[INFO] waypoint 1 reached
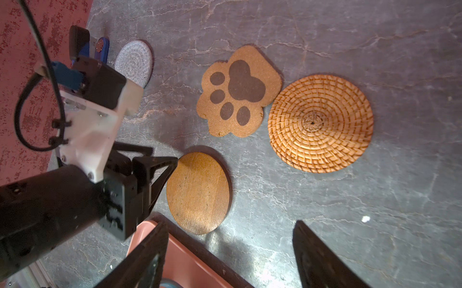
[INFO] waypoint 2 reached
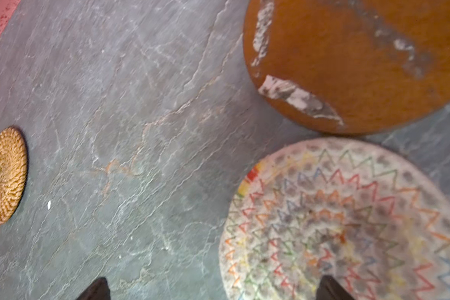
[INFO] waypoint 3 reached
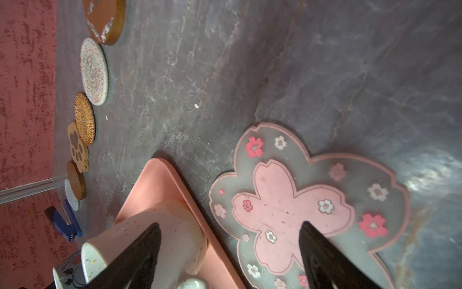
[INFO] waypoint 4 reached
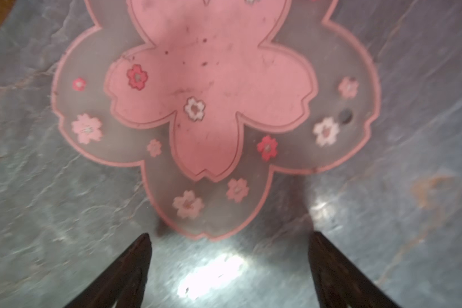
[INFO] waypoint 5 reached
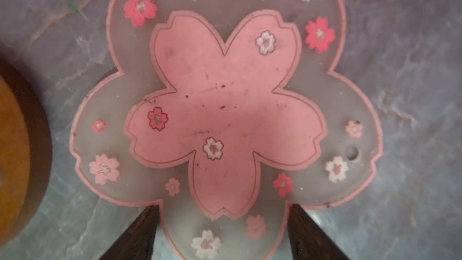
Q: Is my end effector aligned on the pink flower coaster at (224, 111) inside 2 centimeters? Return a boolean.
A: False
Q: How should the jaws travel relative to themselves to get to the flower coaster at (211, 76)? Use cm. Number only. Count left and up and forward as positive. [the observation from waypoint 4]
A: (0.6, 7.1, 3.3)
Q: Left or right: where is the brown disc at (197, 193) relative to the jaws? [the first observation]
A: left
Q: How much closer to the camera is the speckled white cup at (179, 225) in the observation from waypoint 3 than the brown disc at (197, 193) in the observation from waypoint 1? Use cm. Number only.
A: 7.3
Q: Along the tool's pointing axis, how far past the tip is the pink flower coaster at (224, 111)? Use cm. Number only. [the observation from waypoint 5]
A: 2.4
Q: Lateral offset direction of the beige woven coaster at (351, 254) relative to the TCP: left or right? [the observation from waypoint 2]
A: right
